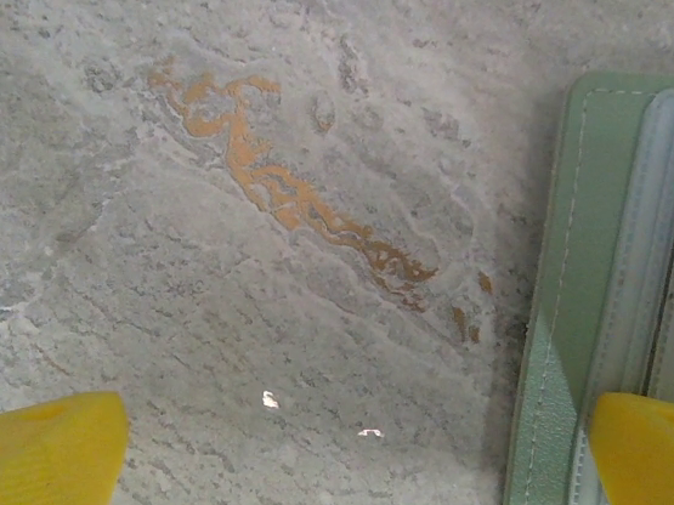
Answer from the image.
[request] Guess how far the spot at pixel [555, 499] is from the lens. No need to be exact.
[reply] 99 mm or so.
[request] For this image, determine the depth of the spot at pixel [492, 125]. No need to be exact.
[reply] It's 91 mm away.
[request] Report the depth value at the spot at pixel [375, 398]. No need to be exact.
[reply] That's 103 mm.
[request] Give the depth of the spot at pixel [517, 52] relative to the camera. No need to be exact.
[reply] The spot at pixel [517, 52] sits about 89 mm away.
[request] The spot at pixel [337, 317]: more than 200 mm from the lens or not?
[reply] no
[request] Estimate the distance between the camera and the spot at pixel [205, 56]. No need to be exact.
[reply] Around 97 mm.
